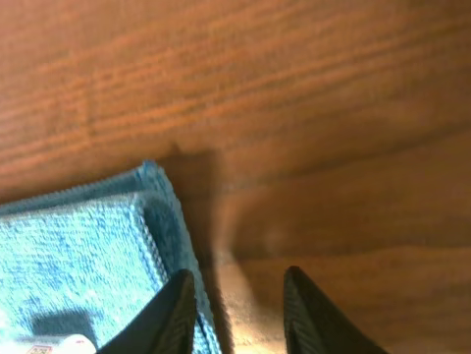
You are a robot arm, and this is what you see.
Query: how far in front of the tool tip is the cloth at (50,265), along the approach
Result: 1.8 cm
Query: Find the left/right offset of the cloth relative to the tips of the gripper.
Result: Left 6.6 cm
